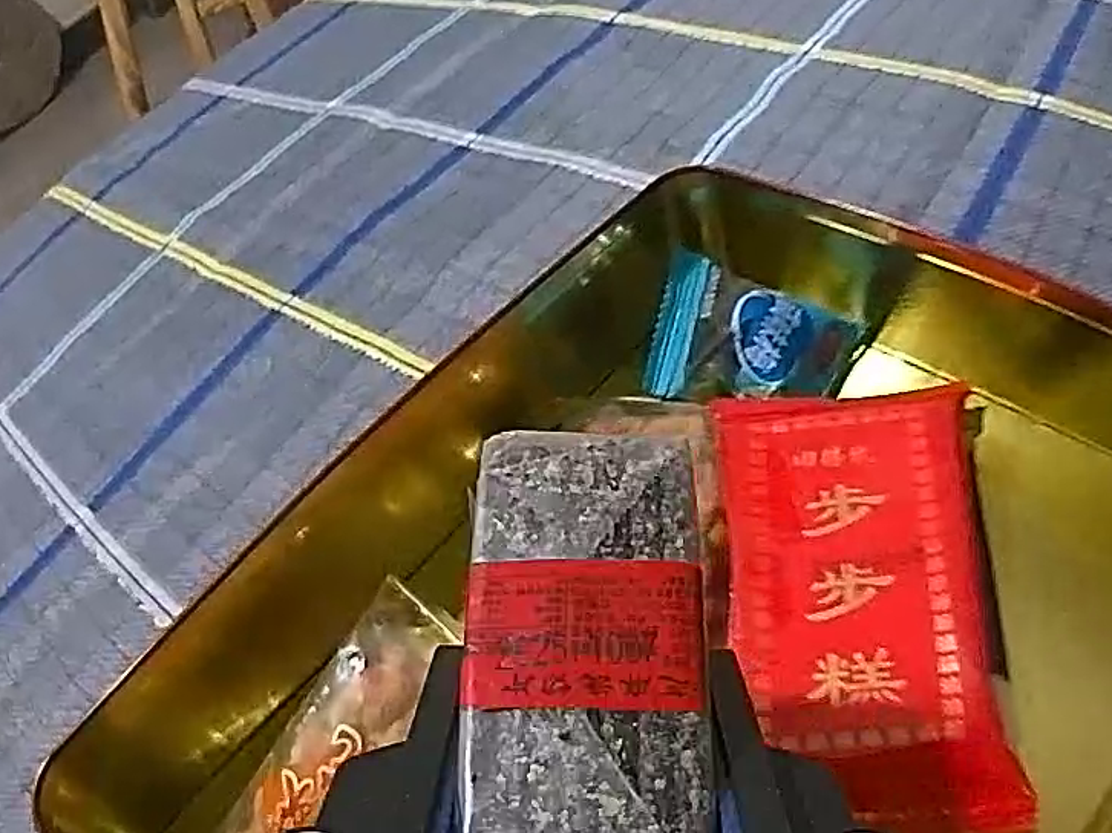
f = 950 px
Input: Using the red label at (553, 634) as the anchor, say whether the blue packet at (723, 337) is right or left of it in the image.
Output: right
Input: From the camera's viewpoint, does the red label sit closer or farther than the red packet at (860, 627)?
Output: closer
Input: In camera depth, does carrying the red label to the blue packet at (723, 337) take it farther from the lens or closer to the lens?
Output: farther
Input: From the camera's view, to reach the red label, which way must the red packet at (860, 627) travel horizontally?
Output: left
